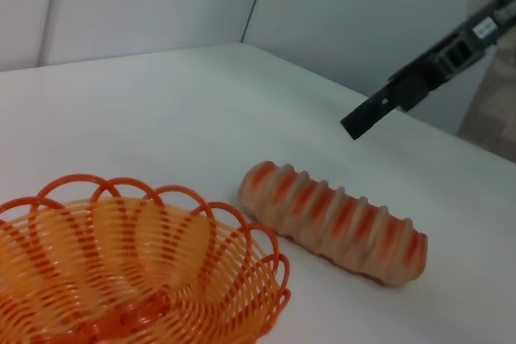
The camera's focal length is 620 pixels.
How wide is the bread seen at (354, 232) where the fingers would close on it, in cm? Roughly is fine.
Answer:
5
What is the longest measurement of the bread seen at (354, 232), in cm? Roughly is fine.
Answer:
14
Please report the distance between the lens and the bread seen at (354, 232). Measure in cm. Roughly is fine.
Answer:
42
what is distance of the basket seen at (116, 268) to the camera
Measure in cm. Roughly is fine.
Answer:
33
